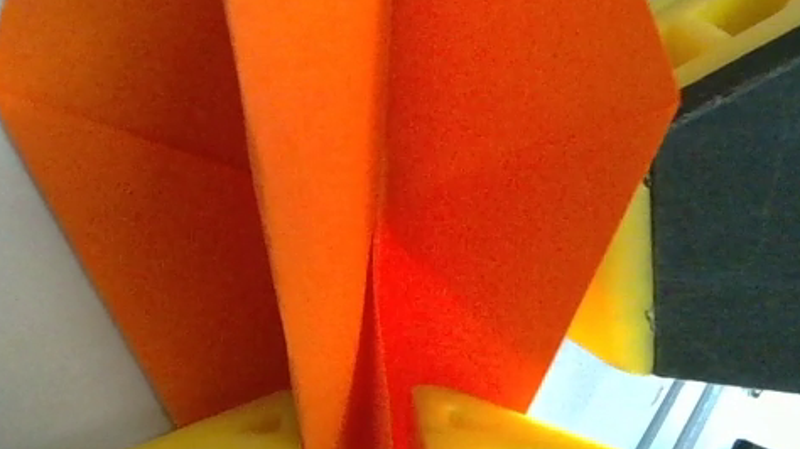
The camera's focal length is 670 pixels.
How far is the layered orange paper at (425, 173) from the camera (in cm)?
7.2
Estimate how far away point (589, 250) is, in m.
0.078
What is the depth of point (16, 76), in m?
0.067
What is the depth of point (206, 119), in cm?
7.8
